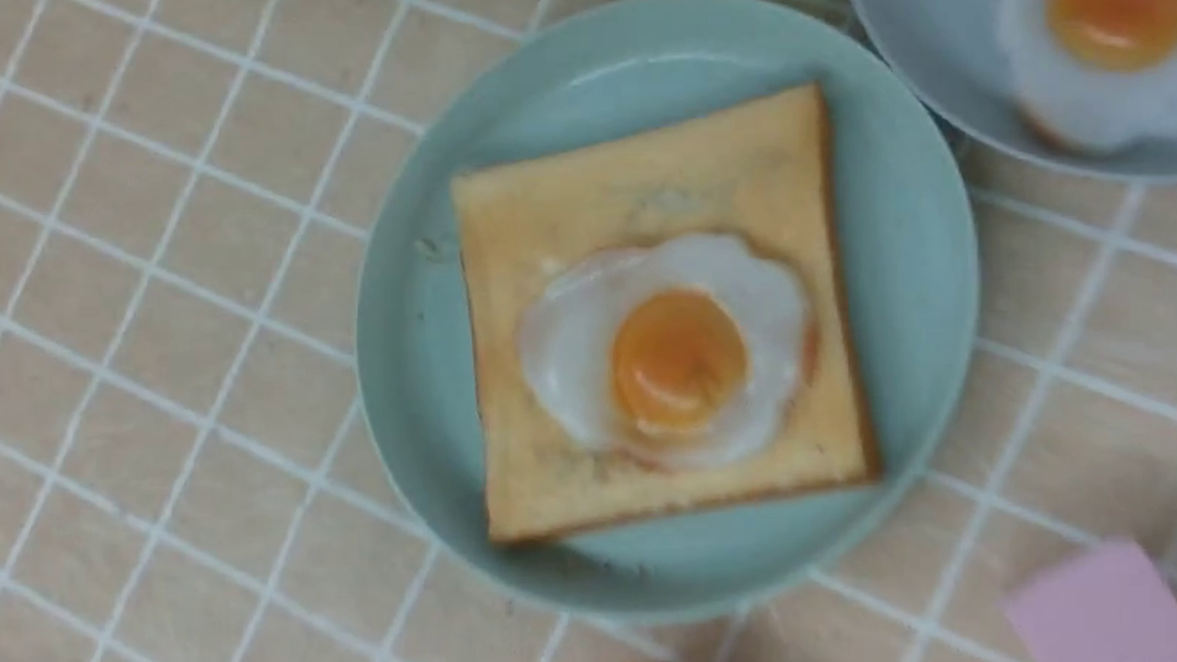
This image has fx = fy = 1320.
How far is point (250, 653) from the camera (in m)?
0.42
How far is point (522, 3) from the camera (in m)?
0.43
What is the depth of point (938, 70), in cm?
37.1
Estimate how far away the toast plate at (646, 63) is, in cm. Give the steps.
True span ≈ 18.6 cm
Edge pixels: (357, 308), (977, 308)
Span in the image = 977 − 357 = 620 px
Distance = focal length × true span ÷ span in the image = 1320 × 18.6 ÷ 620 = 39.6 cm
